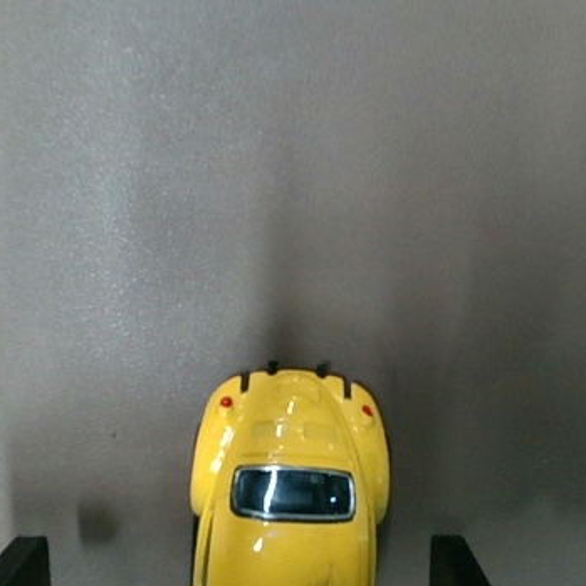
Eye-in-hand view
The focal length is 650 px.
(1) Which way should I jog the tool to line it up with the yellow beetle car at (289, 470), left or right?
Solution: Right, that's it.
